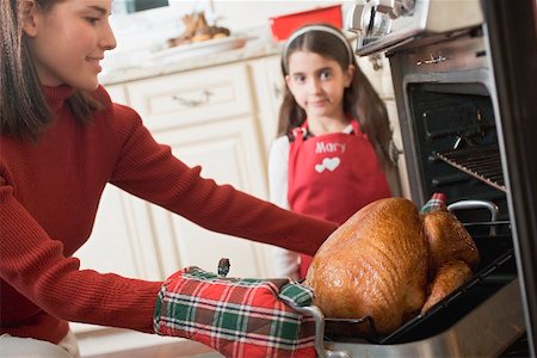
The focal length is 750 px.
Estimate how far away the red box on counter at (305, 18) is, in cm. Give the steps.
Edge pixels: (270, 29), (342, 15)
Actual size ≈ 24.8 cm
Size in pixels = √((342 − 270)² + (29 − 15)²) = 73 px
Distance = focal length × actual size ÷ size in pixels = 750 × 24.8 ÷ 73 = 254.8 cm
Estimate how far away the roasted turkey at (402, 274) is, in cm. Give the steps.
Edge pixels: (322, 313), (455, 215)
Actual size ≈ 19.4 cm
Size in pixels = √((455 − 322)² + (313 − 215)²) = 165 px
Distance = focal length × actual size ÷ size in pixels = 750 × 19.4 ÷ 165 = 88.2 cm
